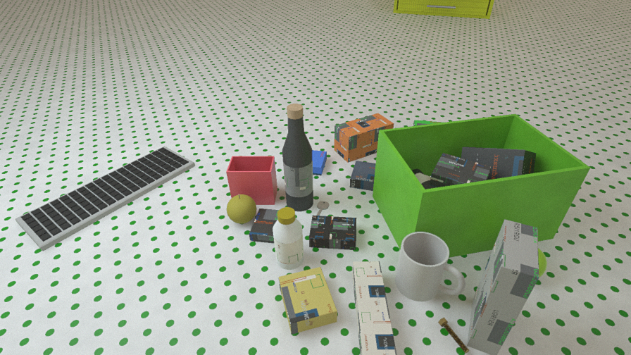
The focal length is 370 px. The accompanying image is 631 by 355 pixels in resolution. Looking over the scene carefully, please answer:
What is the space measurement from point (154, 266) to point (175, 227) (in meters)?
0.103

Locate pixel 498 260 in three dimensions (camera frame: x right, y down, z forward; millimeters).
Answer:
(232, 106, 467)

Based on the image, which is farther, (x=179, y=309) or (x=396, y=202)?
(x=396, y=202)

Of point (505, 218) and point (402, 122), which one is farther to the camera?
point (402, 122)

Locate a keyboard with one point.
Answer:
(101, 197)

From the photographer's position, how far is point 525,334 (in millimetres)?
562

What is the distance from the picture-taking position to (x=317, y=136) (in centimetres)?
104.6

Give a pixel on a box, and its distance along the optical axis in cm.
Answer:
[458, 171], 67.7 cm

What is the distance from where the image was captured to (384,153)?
71.8 cm

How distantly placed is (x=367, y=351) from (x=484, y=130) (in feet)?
1.685

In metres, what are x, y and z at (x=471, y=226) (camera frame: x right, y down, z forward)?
(0.272, 0.085, 0.644)

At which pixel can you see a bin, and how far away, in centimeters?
(253, 180), 77.3 centimeters

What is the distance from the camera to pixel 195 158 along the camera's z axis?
0.964 metres

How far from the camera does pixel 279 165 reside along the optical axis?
3.066ft

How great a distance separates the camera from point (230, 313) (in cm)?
60.0

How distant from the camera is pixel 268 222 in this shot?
738 mm

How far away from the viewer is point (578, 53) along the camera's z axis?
5.101ft

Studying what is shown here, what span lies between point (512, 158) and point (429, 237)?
23.0cm

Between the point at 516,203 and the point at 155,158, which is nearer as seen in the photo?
the point at 516,203

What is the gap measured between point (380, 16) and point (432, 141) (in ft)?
5.208
